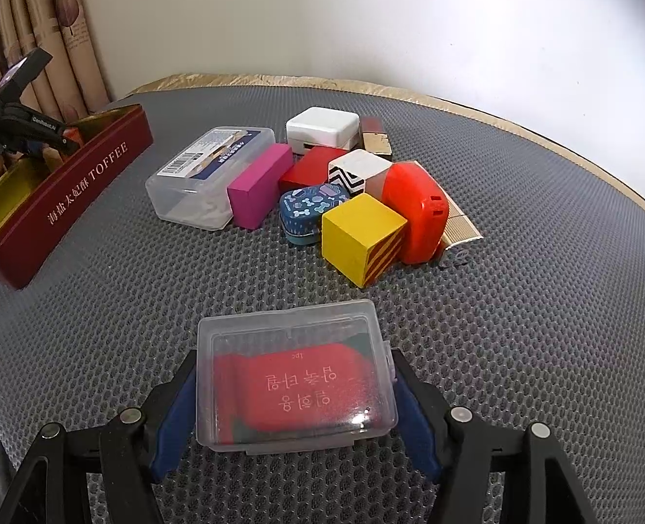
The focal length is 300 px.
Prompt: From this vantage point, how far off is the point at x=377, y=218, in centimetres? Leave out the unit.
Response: 14.1

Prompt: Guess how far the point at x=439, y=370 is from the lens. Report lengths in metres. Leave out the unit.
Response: 0.123

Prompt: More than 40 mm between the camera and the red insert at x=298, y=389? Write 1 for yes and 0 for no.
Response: 1

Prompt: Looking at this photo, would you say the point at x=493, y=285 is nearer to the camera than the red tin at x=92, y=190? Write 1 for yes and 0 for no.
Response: 1

